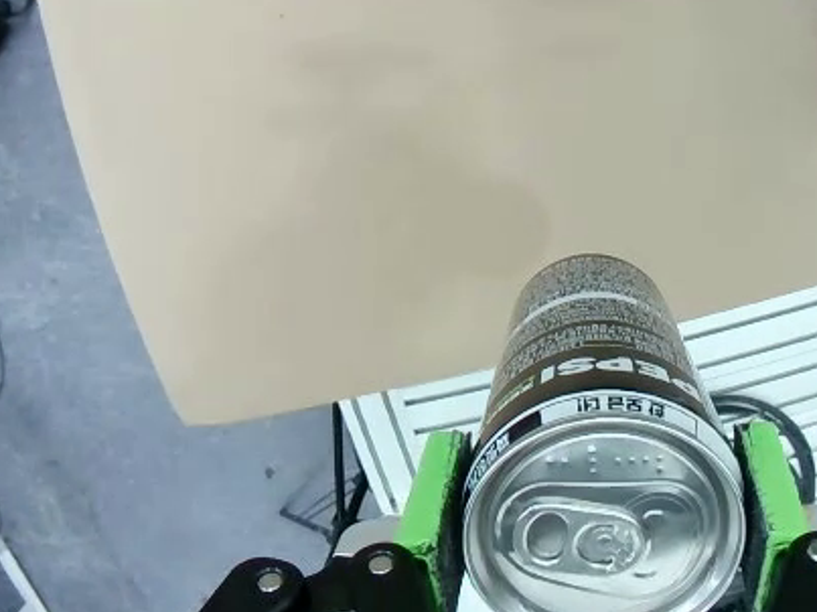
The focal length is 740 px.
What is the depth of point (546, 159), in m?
0.435
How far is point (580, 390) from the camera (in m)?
0.126
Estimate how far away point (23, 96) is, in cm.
134.5
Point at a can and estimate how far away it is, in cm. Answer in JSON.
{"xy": [597, 479], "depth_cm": 11.4}
